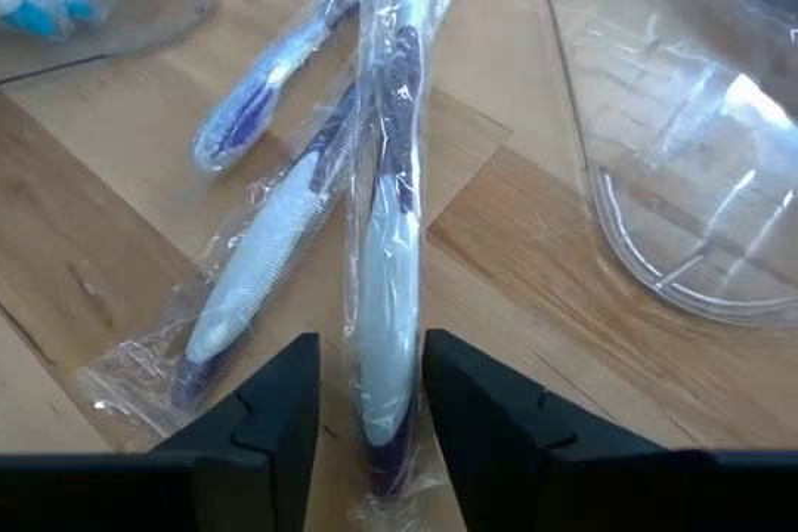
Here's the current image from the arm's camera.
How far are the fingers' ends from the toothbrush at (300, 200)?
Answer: 4 cm.
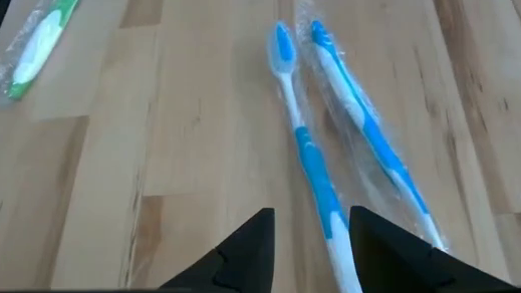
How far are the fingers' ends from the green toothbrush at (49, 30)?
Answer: 24 cm.
